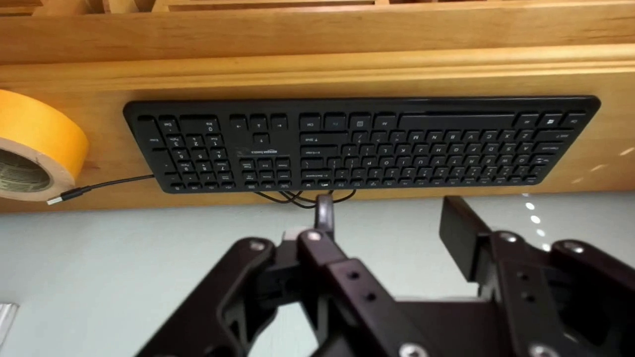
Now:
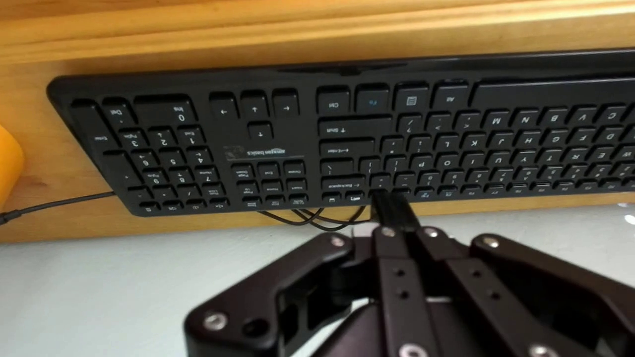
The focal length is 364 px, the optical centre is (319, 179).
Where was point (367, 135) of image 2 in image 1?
[332, 143]
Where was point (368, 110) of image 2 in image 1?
[332, 128]
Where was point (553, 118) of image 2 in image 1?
[452, 136]
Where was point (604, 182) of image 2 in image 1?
[495, 178]
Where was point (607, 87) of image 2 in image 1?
[482, 119]
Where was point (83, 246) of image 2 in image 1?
[113, 215]
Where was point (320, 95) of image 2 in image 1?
[301, 118]
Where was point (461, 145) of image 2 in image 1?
[395, 151]
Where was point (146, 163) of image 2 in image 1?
[181, 157]
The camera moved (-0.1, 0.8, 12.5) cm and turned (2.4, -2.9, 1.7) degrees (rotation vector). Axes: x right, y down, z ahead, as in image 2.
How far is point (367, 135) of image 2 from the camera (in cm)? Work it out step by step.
In image 1: (332, 143)
Lens distortion: small
Without the rotation = (332, 143) rotated by (-2.4, 2.9, -1.7) degrees = (350, 158)
Parallax in y = 158 - 135 = 23 px
Pixels from centre = 158 - 179 = -21 px
Depth = (focal length * move down - pixels from centre * move ahead) / parallax = (364 * 0.8 - (-21) * 12.5) / 23 = (291.2 - (-262.5)) / 23 = 553.7 / 23 = 24.1 cm
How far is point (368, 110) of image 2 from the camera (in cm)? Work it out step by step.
In image 1: (332, 128)
Lens distortion: small
Without the rotation = (332, 128) rotated by (-2.4, 2.9, -1.7) degrees = (349, 143)
Parallax in y = 143 - 110 = 33 px
Pixels from centre = 143 - 179 = -36 px
Depth = (focal length * move down - pixels from centre * move ahead) / parallax = (364 * 0.8 - (-36) * 12.5) / 33 = (291.2 - (-450)) / 33 = 741.2 / 33 = 22.5 cm
